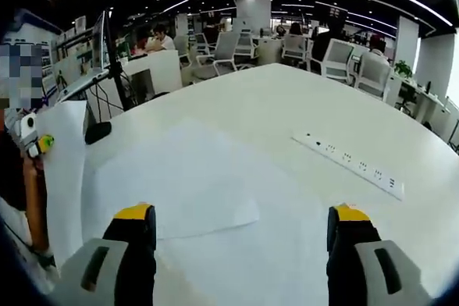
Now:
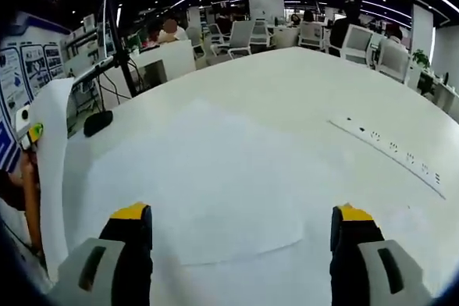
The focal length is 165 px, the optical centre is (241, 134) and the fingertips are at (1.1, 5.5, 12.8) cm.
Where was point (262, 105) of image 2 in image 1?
[238, 124]
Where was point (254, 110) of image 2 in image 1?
[231, 128]
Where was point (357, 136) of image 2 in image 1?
[313, 149]
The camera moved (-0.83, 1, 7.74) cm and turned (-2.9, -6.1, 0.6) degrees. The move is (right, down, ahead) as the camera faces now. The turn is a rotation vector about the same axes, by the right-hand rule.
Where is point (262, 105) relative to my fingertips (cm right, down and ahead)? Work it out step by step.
In image 1: (238, 124)
Lens distortion: small
With the camera's turn undone = (238, 124) rotated by (2.9, 6.1, -0.6) degrees = (255, 115)
Disparity in y = 115 - 105 = 10 px
Pixels from centre = 115 - 134 = -19 px
Depth = (focal length × move down - pixels from centre × move ahead) / disparity = (165 × 1 - (-19) × 7.74) / 10 = (165 - (-147.06)) / 10 = 312.06 / 10 = 31.2 cm
Right of the camera ≈ 4.1 cm
Down from the camera ≈ -5.6 cm
From the fingertips = (right, down, depth) - fingertips = (4.1, -5.6, 31.2) - (1.1, 5.5, 12.8) = (3.0, -11.1, 18.4) cm
Between the fingers? no
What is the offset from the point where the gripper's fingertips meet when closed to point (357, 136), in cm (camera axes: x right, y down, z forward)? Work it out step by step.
In image 1: (313, 149)
Lens distortion: too large to triangulate
Depth by eye ≈ 21.8 cm
Right of the camera ≈ 18.9 cm
Down from the camera ≈ 0.2 cm
From the fingertips = (right, down, depth) - fingertips = (18.9, 0.2, 21.8) - (1.1, 5.5, 12.8) = (17.8, -5.3, 9.0) cm
Between the fingers? no
